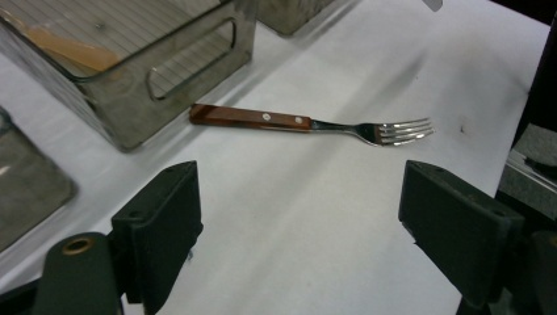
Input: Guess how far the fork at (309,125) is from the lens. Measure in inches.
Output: 9.4
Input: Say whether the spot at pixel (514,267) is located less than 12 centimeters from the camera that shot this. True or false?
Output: true
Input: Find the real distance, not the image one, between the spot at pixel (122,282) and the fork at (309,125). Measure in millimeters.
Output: 191
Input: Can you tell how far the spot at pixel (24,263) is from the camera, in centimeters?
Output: 16.7
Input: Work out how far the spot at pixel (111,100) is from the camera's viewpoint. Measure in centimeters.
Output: 16.7
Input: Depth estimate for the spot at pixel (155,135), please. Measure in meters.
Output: 0.222
